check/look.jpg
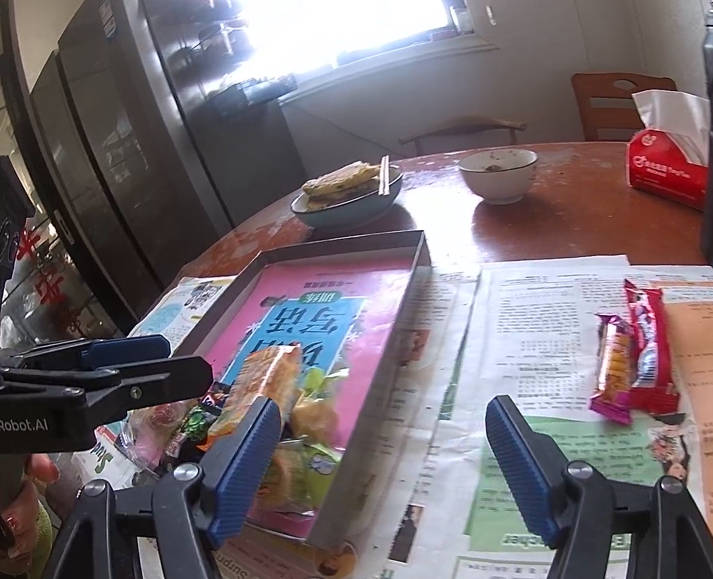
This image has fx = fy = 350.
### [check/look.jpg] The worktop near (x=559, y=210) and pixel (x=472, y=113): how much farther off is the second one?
Looks like 772 mm.

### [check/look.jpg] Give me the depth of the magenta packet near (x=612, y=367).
It's about 169 mm away.

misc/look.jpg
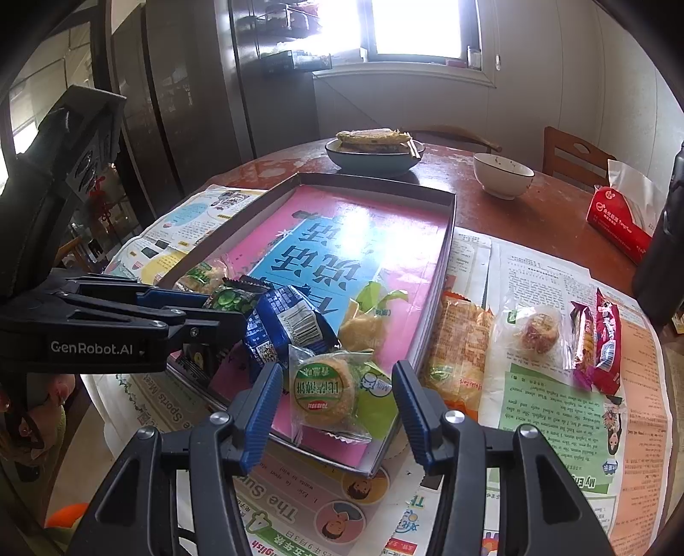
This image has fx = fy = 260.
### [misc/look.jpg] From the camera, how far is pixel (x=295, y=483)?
Roughly 124 mm from the viewpoint.

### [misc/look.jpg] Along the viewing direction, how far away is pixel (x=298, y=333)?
158 mm from the camera.

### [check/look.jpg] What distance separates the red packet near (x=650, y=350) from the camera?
Roughly 159 mm from the viewpoint.

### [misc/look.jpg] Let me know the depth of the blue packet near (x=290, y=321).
Roughly 165 mm.

